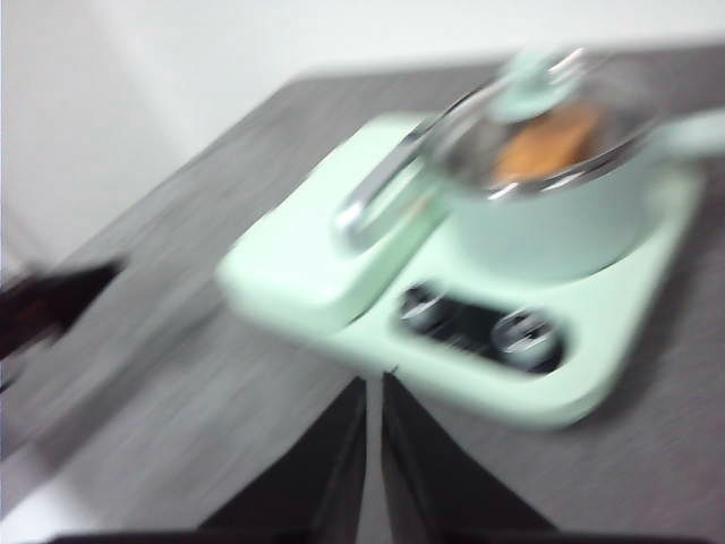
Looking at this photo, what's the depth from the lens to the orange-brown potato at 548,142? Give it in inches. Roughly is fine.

I'd estimate 14 inches.

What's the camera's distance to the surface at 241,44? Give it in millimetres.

About 1109 millimetres from the camera.

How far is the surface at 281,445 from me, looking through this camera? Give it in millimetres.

I'd say 414 millimetres.

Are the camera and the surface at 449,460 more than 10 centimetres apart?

nope

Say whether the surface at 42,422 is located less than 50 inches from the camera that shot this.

yep

